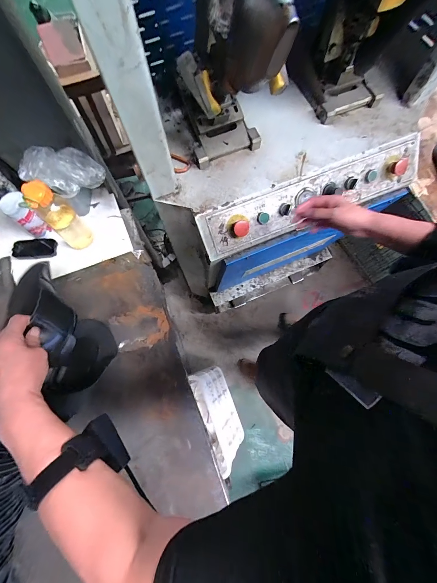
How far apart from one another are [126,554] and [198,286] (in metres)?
1.154

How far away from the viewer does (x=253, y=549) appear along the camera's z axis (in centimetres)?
20.9

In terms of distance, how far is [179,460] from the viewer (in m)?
0.599

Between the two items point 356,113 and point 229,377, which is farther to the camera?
point 229,377

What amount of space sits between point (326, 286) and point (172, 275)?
2.961 feet

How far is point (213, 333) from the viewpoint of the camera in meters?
1.426

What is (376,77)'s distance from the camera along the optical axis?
697mm

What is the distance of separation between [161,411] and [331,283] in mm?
1224

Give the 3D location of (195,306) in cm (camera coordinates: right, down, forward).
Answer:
(-14.2, 9.1, 155.1)

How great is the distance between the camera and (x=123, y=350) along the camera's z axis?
2.153 ft

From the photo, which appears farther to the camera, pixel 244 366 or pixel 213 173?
pixel 244 366

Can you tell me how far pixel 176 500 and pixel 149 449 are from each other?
0.409 feet

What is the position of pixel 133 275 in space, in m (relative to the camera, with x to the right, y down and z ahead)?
(-0.240, -0.046, 0.719)

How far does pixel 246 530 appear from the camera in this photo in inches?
8.75

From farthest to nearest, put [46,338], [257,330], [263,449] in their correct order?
1. [257,330]
2. [263,449]
3. [46,338]

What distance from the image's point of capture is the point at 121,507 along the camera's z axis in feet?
0.812

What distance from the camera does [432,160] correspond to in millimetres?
840

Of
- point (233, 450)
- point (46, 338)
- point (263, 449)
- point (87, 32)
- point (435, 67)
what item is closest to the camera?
point (87, 32)

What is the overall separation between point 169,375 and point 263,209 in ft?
1.622

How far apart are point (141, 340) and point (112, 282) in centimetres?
18.6

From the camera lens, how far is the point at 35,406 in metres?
0.293

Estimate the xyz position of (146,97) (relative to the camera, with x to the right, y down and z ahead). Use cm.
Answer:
(-11.6, -31.1, 41.0)

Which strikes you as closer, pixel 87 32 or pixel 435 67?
pixel 87 32
